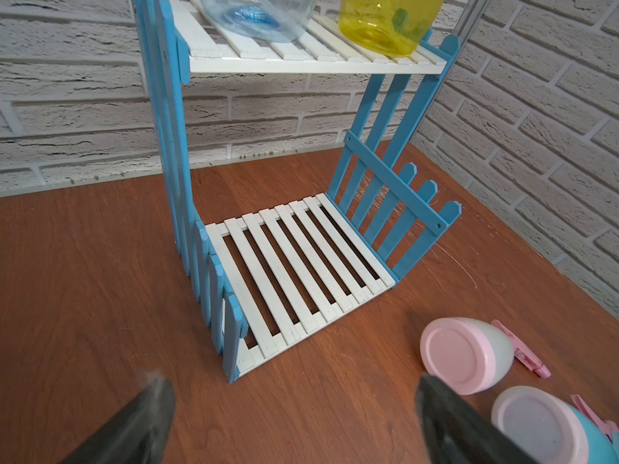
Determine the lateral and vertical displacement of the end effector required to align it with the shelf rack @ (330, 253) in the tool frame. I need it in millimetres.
right: 54, then down: 125
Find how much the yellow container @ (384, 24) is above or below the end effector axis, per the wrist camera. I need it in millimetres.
up: 142
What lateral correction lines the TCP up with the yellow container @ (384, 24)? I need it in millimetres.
right: 77
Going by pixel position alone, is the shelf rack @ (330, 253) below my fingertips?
no
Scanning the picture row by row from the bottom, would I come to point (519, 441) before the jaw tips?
yes
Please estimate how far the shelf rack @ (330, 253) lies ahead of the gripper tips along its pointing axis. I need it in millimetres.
309
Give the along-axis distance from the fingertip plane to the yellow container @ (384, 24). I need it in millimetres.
221
